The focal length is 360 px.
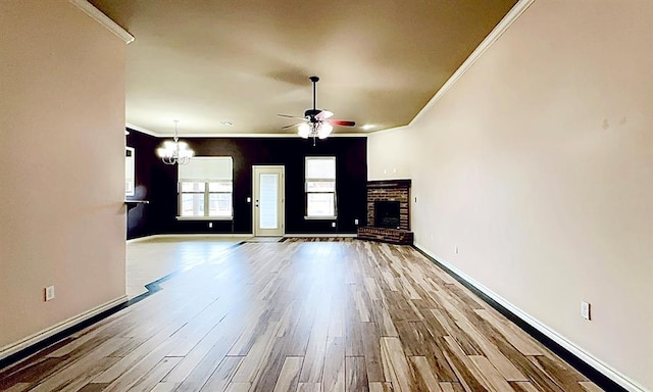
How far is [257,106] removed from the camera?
7.10 meters

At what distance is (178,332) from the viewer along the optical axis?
3.01 meters

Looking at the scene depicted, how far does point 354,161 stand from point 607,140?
8.19 metres

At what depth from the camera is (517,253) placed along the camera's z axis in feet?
11.0

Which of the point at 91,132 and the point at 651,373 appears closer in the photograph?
the point at 651,373

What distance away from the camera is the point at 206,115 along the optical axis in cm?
796

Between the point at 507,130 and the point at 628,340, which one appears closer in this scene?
the point at 628,340

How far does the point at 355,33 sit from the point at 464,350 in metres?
3.27

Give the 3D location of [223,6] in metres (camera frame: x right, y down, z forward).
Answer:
(-0.96, -1.78, 3.39)

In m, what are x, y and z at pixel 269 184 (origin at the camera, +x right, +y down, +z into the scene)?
(-1.64, -0.34, 10.46)

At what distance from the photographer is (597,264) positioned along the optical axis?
227 cm

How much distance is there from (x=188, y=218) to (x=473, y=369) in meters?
9.42

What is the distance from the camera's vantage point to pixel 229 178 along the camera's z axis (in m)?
10.4

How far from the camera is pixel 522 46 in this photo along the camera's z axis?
3.28 metres

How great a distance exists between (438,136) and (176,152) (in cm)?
675

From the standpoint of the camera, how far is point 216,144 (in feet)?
34.2

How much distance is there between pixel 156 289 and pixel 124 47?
9.28ft

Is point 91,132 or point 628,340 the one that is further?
point 91,132

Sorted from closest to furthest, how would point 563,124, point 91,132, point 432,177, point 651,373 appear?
point 651,373, point 563,124, point 91,132, point 432,177

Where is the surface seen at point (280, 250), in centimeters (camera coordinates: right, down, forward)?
(-99, 117, 771)

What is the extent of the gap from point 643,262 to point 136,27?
15.3 ft

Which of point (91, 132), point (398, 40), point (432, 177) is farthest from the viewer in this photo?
point (432, 177)

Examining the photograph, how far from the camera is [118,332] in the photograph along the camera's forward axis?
3020mm
